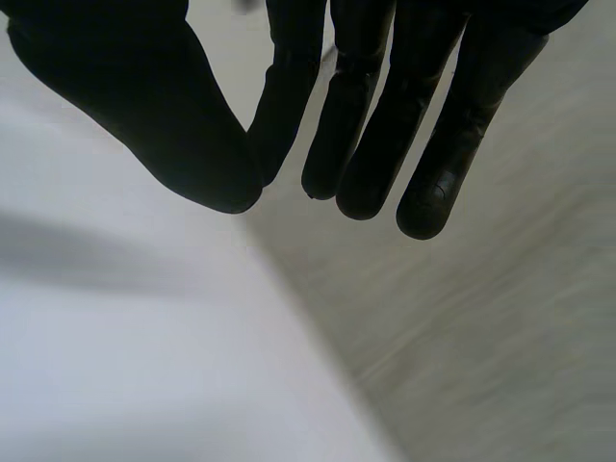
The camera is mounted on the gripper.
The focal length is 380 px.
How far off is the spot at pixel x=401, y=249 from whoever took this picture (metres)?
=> About 0.664 m
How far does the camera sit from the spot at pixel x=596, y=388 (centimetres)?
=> About 48.2 cm
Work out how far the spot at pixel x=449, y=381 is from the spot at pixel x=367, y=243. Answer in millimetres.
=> About 264 mm
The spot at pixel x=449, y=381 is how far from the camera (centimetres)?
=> About 57.5 cm
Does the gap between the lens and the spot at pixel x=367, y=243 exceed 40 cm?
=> Yes
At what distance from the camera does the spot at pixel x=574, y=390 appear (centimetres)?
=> About 49.4 cm
